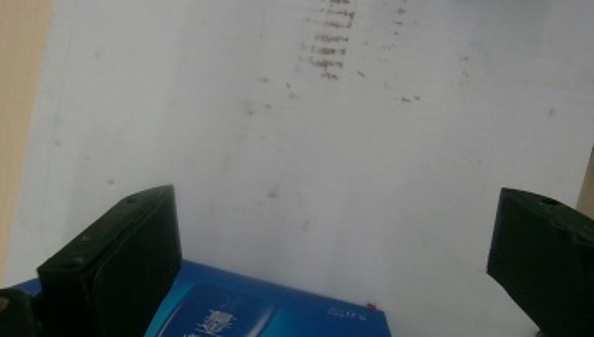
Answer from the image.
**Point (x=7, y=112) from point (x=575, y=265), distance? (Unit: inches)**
18.2 in.

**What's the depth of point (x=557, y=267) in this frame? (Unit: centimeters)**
7.2 cm.

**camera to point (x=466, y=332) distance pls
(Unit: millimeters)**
331 mm.

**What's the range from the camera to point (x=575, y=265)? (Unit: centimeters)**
6.7 cm.

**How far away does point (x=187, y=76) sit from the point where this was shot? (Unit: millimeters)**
349 mm.

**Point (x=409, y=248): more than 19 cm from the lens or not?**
Yes.

